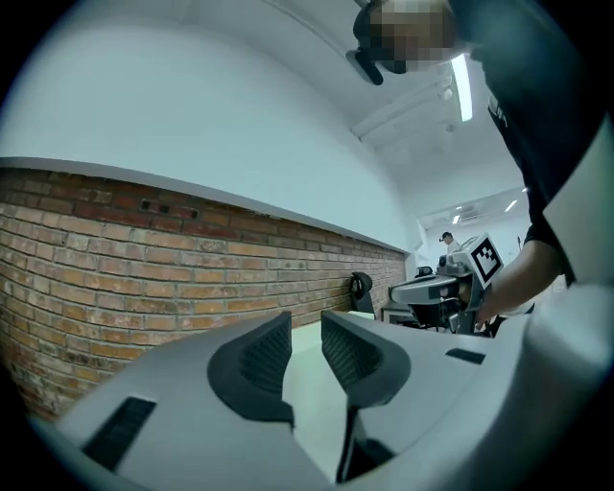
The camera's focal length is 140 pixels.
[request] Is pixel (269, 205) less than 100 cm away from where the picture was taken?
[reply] yes
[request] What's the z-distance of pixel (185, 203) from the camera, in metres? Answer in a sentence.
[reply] The depth of pixel (185, 203) is 0.464 m.
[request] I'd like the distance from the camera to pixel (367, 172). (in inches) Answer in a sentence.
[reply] Pixel (367, 172) lies at roughly 56.9 in from the camera.
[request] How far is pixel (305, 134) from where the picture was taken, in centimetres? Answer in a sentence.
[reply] The z-distance from the camera to pixel (305, 134) is 81.7 cm.
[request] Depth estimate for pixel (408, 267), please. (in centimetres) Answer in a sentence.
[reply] The distance from the camera to pixel (408, 267) is 231.4 cm.
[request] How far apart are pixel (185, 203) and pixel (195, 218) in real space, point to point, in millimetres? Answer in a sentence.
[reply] The Euclidean distance from pixel (185, 203) to pixel (195, 218) measures 72 mm.
